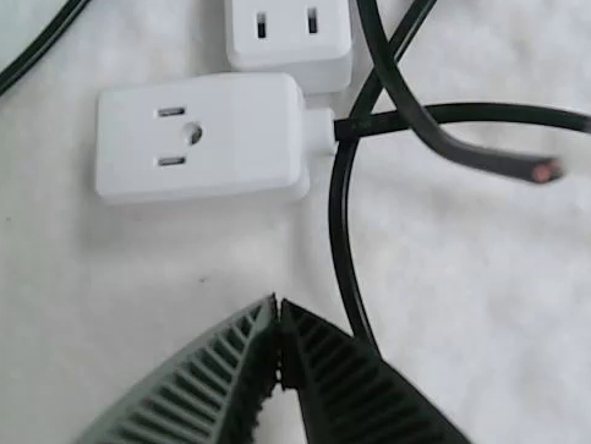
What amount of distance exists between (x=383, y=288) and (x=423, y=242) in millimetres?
17

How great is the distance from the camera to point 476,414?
0.505ft

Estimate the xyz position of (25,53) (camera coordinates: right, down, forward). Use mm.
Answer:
(-93, -58, 191)

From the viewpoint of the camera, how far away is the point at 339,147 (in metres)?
0.160

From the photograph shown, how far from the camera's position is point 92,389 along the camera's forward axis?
0.173m

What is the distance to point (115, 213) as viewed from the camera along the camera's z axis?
179 millimetres

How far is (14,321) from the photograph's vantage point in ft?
0.587

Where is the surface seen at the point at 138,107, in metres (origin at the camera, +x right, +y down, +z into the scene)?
(-0.043, -0.032, 0.153)

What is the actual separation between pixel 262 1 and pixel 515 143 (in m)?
0.083

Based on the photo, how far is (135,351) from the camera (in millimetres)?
174

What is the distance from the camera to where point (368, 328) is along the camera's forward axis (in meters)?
0.156

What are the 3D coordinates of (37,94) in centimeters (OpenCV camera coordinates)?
(-8.7, -4.3, 18.7)

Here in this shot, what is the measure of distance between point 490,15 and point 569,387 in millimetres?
110

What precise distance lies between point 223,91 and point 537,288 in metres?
0.103

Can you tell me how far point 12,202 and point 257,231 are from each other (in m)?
0.083

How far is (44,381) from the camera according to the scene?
0.175 meters

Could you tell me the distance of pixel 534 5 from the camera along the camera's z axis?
16.6cm

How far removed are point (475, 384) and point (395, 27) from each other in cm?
11.0
